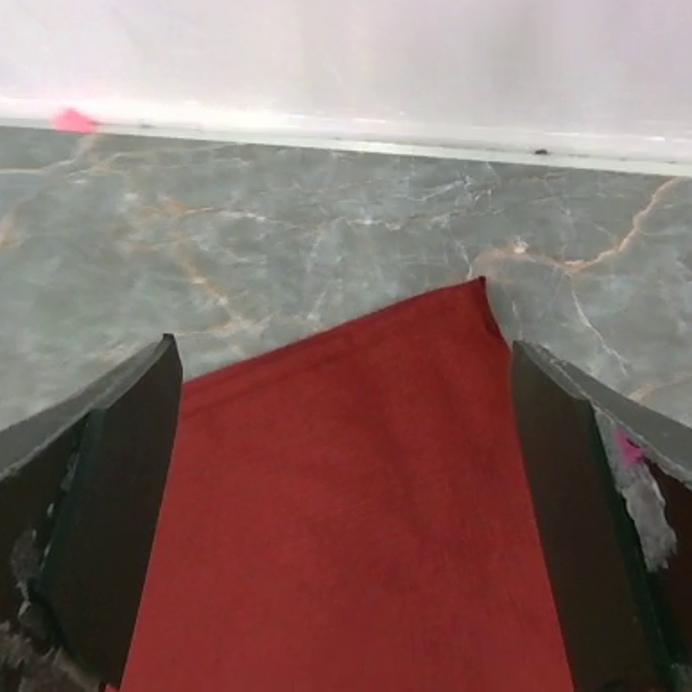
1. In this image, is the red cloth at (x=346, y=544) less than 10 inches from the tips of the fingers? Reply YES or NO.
YES.
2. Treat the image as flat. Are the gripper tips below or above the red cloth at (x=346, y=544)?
Above.
